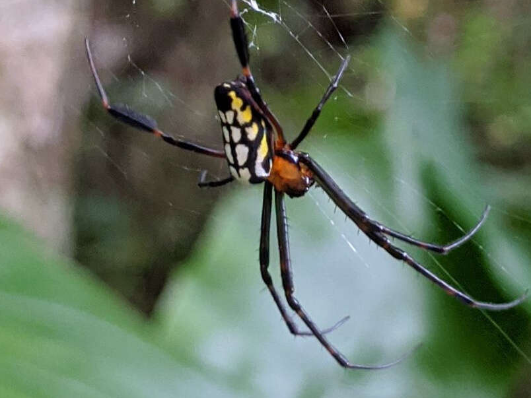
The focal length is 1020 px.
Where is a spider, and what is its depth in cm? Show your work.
Pixel: (283, 178)
Edge pixels: (85, 39), (475, 307)
Span in the image = √((475 - 85)² + (307 - 39)²) = 473 px
Actual span ≈ 5.7 cm
Depth = focal length × actual span / span in the image = 1020 × 5.7 / 473 = 12.3 cm
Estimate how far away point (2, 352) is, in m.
0.098
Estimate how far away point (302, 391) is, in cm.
13.0
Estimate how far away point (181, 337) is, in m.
0.131
